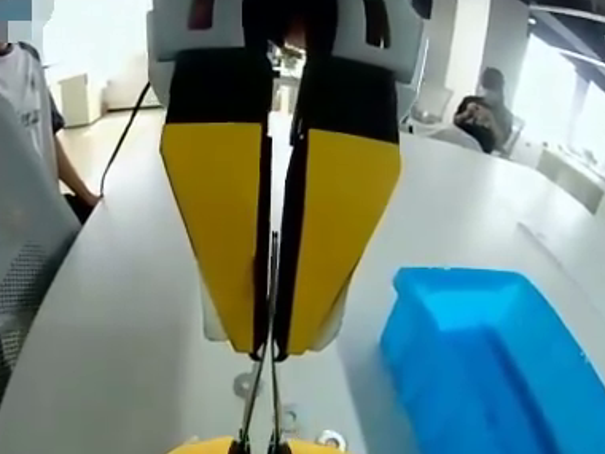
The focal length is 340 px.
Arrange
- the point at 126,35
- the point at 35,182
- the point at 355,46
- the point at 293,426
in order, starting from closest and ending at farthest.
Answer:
1. the point at 355,46
2. the point at 293,426
3. the point at 35,182
4. the point at 126,35

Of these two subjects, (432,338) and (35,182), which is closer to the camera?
(432,338)

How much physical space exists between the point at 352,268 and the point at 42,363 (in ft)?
0.61

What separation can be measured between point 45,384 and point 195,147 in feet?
0.55

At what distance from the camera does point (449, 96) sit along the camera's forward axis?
10.191ft

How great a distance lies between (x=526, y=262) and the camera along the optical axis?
0.35m

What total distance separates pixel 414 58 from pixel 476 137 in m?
2.37

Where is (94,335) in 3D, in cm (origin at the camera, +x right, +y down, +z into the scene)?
(-12.5, 6.2, 16.8)

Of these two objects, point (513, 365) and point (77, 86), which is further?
point (77, 86)

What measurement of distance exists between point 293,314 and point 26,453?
15.8cm

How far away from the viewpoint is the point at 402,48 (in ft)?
0.26

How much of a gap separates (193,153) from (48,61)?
4819 millimetres

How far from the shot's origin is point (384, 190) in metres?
0.07

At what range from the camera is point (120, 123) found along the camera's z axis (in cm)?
343.6

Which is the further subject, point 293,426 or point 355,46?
point 293,426

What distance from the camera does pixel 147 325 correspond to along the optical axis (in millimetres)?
183

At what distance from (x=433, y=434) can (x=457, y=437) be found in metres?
0.02

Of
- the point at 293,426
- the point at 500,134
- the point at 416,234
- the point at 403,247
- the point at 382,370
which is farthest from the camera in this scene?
the point at 500,134

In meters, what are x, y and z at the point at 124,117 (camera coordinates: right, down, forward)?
(-2.170, -1.495, 3.712)

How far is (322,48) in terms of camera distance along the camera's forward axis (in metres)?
0.07

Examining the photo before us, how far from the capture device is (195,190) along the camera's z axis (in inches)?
2.47

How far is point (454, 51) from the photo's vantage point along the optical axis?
3415 millimetres

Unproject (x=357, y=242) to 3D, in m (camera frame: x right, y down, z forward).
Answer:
(0.011, 0.003, 0.067)
